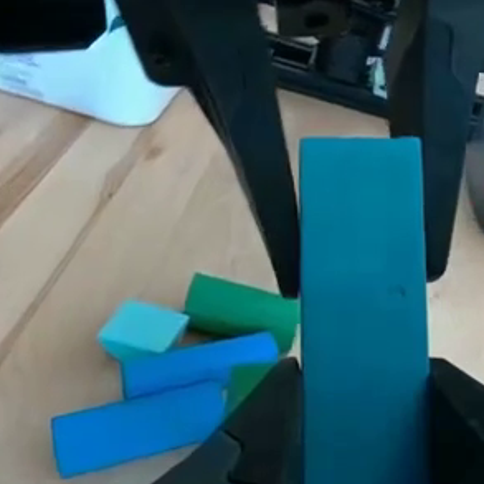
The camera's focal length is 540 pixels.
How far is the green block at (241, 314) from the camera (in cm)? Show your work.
Actual span ≈ 2.7 cm
Opposite edges: (236, 335), (248, 287)
Apparent span = √((248 - 236)² + (335 - 287)²) = 49 px
Depth = focal length × actual span / apparent span = 540 × 2.7 / 49 = 29.8 cm
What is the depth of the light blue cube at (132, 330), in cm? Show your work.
Actual span ≈ 3.7 cm
Opposite edges: (107, 322), (174, 344)
Apparent span = √((174 - 107)² + (344 - 322)²) = 71 px
Depth = focal length × actual span / apparent span = 540 × 3.7 / 71 = 28.1 cm
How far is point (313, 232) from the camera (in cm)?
10.2
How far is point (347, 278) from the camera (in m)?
0.101
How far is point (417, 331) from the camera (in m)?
0.099
